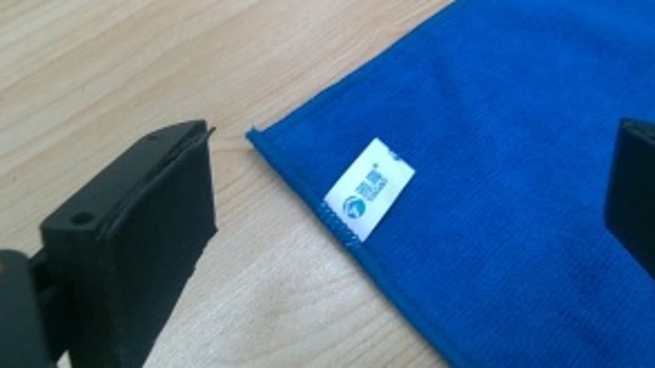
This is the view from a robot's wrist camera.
The width of the white tag is 21mm.
Depth comparison of the blue microfibre cloth and the white tag: the farther is the blue microfibre cloth.
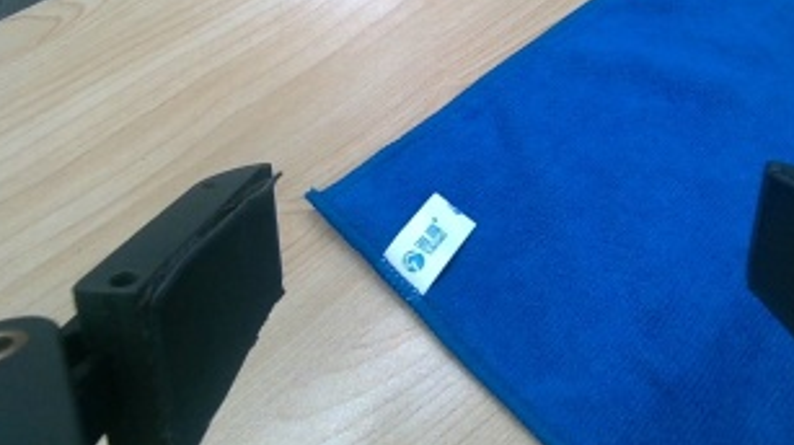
Depth comparison of the white tag and the blue microfibre cloth: the farther is the blue microfibre cloth.
